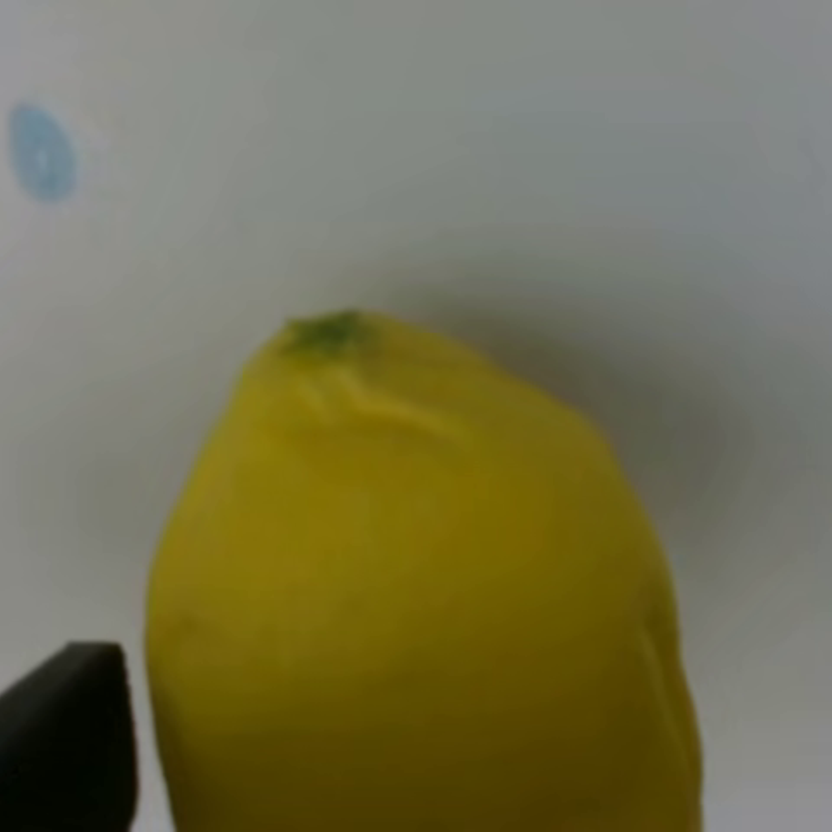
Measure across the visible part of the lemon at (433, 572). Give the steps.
Real span: about 5.7 cm
Endpoints: (149, 572), (668, 572)
Span in pixels = 668 - 149 = 519 px
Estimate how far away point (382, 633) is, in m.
0.10
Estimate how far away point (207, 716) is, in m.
0.10
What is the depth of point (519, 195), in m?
0.15
